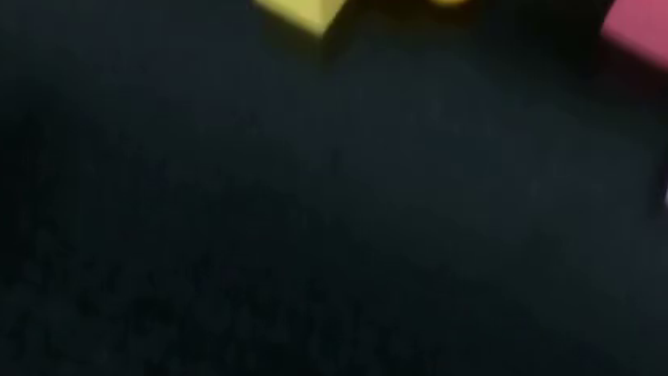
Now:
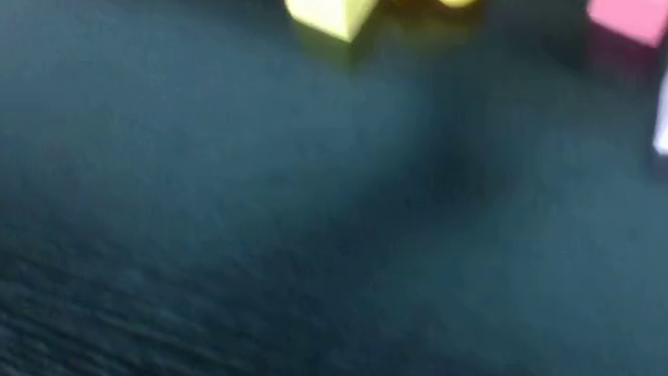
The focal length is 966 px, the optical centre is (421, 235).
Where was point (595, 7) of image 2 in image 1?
[611, 22]
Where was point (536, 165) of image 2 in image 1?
[529, 206]
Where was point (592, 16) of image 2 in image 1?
[606, 33]
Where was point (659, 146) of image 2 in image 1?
out of view
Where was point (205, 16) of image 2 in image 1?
out of view
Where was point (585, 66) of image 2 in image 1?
[594, 89]
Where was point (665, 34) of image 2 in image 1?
out of view
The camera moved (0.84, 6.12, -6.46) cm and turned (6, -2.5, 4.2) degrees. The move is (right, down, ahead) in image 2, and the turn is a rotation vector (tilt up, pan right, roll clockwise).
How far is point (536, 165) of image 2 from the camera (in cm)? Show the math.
In image 1: (529, 206)
Lens distortion: small
Corrected for the turn = (529, 206) rotated by (-6, 2.5, -4.2) degrees = (573, 298)
Shift in y = 298 - 165 = 133 px
Pixels from centre = 298 - 235 = 63 px
Depth = (focal length · move down - pixels from centre · move ahead) / shift = (966 · 6.12 - 63 · (-6.46)) / 133 = (5911.92 - (-406.98)) / 133 = 6318.9 / 133 = 47.5 cm
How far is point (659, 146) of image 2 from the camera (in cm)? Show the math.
In image 1: out of view, so can't triangulate
Depth ≈ 48.2 cm
